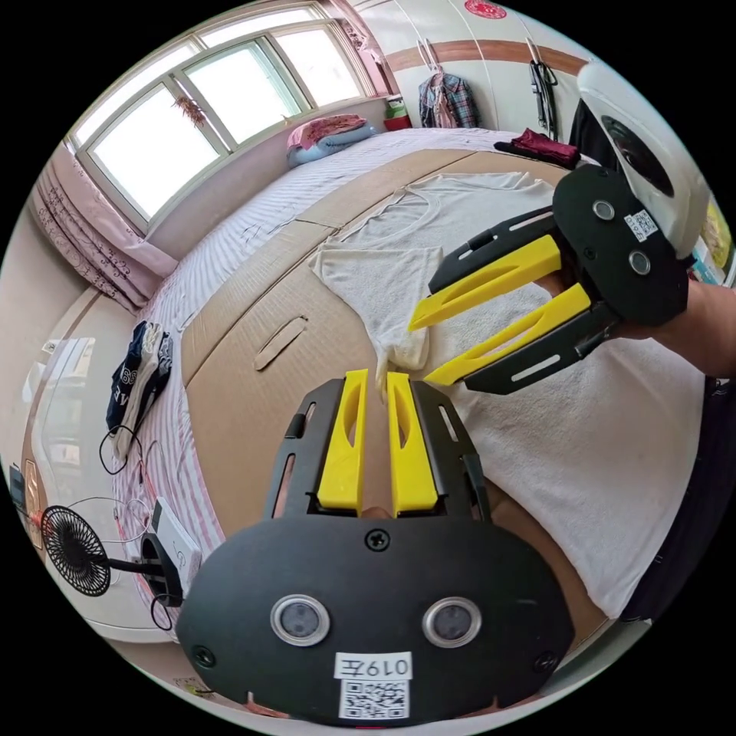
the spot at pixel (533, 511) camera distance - 16.2 cm
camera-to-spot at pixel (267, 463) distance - 30.1 cm
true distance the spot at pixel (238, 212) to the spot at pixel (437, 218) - 210.2 cm
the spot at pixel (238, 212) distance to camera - 146.2 cm
